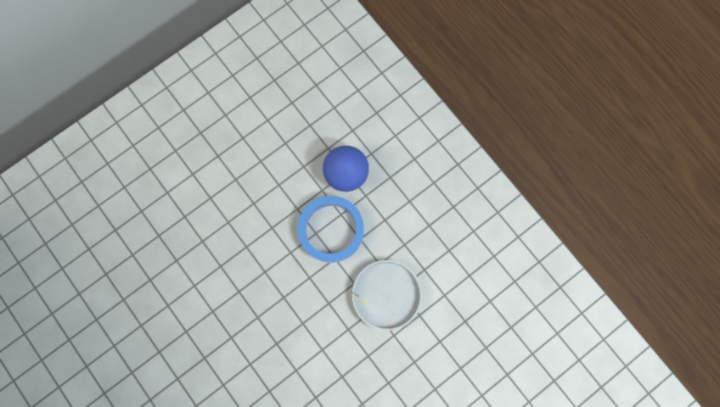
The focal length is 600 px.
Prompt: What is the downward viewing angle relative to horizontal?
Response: 79°.

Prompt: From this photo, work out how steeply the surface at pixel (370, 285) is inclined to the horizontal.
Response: 0°.

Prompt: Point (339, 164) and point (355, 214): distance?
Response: 81 millimetres.

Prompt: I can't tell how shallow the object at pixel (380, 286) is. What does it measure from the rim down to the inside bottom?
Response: 16 millimetres.

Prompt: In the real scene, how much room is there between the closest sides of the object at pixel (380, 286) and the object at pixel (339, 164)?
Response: 110 millimetres.

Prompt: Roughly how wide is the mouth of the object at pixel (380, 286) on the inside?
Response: 96 millimetres.

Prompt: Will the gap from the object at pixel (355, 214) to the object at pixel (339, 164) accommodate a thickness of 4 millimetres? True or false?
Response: True.

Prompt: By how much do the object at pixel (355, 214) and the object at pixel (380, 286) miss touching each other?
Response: 28 millimetres.

